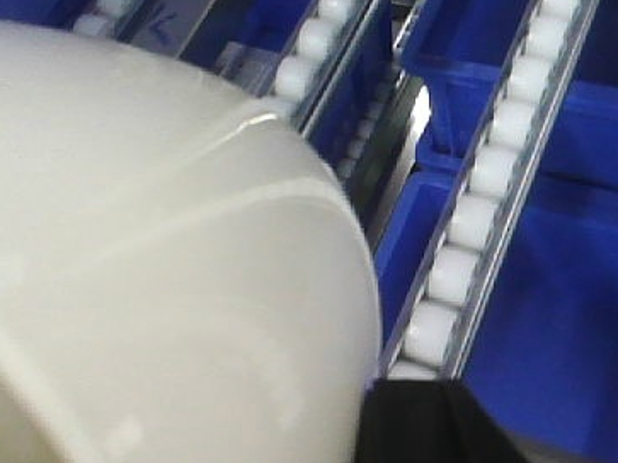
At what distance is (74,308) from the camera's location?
7.4 centimetres

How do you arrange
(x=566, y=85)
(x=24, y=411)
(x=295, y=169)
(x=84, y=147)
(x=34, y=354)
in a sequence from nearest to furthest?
(x=34, y=354) < (x=84, y=147) < (x=295, y=169) < (x=24, y=411) < (x=566, y=85)

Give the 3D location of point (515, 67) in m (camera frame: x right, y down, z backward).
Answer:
(0.129, -0.103, -0.526)

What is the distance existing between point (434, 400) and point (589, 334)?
0.83m

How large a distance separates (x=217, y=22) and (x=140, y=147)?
0.52m

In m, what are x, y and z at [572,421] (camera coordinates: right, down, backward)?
(0.262, 0.189, -0.841)

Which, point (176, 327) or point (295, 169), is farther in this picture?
point (295, 169)

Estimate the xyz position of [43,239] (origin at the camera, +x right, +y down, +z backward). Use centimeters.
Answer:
(-2.4, 0.1, -7.7)

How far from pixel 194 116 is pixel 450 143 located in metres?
0.79

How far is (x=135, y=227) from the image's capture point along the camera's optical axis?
84 millimetres

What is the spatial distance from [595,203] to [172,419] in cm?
86.9

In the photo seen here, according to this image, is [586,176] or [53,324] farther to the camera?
[586,176]

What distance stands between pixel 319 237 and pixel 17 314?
1.88 inches

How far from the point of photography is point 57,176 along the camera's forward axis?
8.4cm

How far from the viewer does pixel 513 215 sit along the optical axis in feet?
1.57

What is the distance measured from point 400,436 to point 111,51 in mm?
65

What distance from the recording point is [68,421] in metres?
0.07

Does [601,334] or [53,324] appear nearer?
[53,324]

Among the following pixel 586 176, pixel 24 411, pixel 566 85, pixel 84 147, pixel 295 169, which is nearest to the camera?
pixel 84 147

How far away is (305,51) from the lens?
0.58m

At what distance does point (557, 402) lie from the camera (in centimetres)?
85.5

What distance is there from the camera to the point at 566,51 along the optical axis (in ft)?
1.75

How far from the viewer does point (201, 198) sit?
9.3 cm
